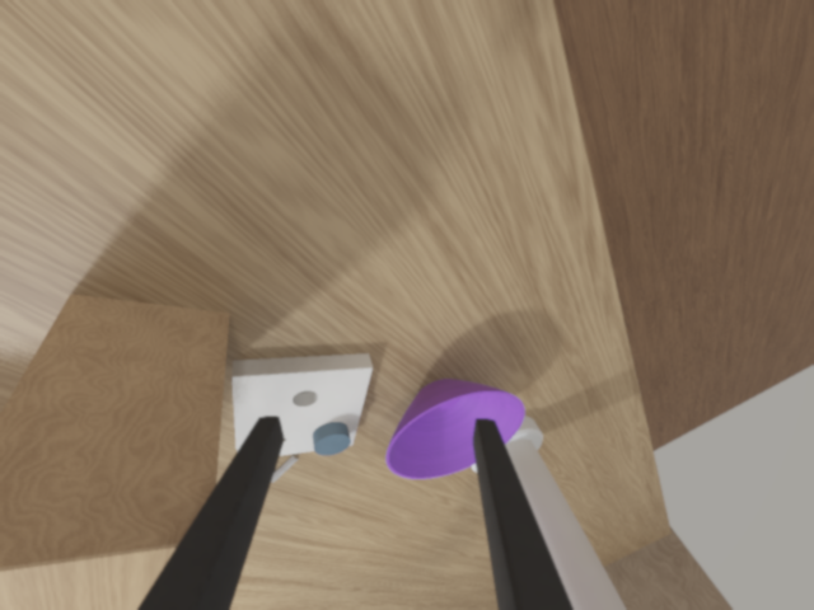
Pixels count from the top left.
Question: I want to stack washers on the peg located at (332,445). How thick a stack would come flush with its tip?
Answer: about 12 mm

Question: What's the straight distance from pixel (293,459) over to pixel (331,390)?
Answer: about 106 mm

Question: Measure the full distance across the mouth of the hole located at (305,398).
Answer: about 18 mm

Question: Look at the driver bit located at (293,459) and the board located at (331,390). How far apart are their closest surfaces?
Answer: about 22 mm

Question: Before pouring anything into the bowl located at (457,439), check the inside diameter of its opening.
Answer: about 119 mm

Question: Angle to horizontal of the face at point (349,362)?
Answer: about 88 degrees

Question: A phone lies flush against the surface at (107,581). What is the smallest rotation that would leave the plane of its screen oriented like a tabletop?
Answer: about 0 degrees

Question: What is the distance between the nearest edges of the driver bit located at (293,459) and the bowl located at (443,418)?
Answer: about 87 mm

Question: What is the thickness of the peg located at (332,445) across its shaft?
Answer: about 30 mm

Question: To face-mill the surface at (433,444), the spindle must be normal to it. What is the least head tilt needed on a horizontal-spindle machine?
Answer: about 41 degrees

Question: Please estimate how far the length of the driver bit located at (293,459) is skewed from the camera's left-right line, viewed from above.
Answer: about 45 degrees

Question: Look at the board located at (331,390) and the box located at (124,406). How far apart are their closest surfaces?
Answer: about 8 mm

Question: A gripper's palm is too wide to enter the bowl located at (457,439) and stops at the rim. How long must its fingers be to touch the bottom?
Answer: about 43 mm

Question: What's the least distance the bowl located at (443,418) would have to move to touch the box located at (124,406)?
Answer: about 126 mm

